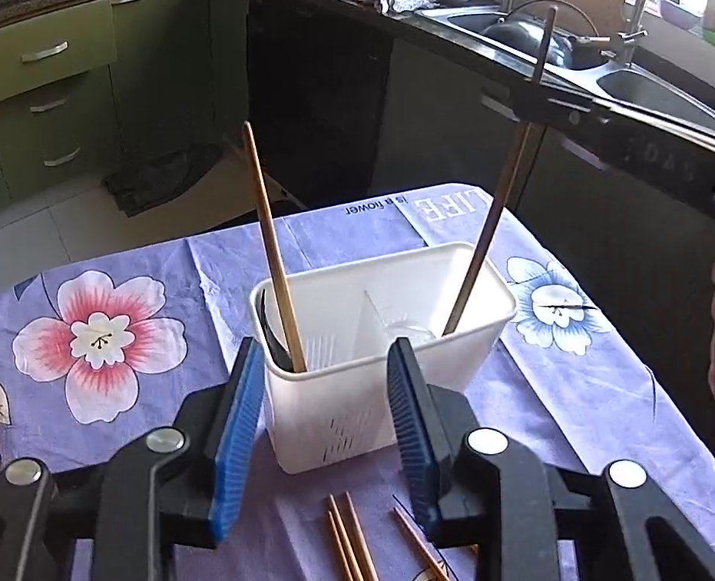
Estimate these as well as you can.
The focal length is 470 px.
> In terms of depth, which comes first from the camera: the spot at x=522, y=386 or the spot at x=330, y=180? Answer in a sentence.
Between the spot at x=522, y=386 and the spot at x=330, y=180, the one closer to the camera is the spot at x=522, y=386.
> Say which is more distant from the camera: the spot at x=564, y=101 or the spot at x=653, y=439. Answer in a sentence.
Checking the spot at x=564, y=101 against the spot at x=653, y=439, the farther from the camera turns out to be the spot at x=653, y=439.
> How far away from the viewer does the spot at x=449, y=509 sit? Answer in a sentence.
The spot at x=449, y=509 appears at a camera distance of 7 centimetres.
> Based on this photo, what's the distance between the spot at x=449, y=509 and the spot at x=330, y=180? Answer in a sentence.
The spot at x=449, y=509 and the spot at x=330, y=180 sit about 134 centimetres from each other.
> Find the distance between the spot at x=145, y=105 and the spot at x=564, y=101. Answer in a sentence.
The estimated distance from the spot at x=564, y=101 to the spot at x=145, y=105 is 169 centimetres.
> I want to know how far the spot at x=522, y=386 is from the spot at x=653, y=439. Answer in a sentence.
Measured in 3D, the distance from the spot at x=522, y=386 to the spot at x=653, y=439 is 15 centimetres.
